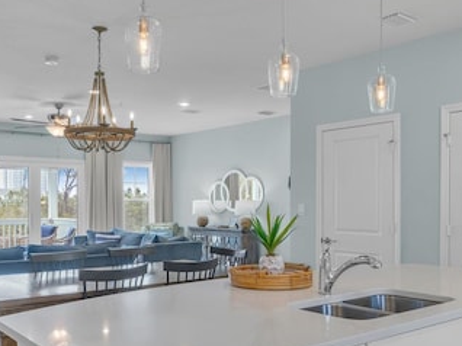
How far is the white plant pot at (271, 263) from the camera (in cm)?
242.6
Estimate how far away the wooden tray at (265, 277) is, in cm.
240.0
